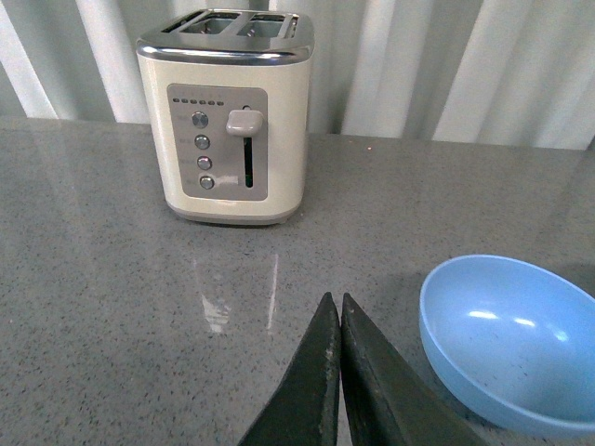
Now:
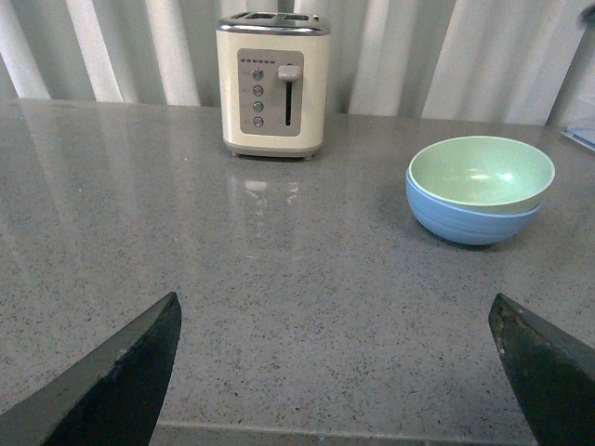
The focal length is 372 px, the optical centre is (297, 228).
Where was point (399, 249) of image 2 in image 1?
hidden
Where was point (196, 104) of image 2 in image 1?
hidden
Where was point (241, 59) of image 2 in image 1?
[173, 99]
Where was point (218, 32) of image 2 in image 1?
[140, 57]
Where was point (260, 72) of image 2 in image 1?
[203, 118]
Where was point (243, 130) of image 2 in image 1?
[186, 192]
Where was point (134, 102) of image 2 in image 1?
[72, 119]
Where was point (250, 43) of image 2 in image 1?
[185, 76]
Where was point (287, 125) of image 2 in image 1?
[249, 187]
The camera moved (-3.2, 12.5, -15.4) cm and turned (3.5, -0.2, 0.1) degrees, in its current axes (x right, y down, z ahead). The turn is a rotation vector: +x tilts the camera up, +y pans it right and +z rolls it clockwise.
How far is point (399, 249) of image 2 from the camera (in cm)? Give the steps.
In image 1: hidden, so can't triangulate
Depth ≈ 37.9 cm
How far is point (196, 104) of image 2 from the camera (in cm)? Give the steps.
In image 1: hidden, so can't triangulate
Depth ≈ 81.1 cm
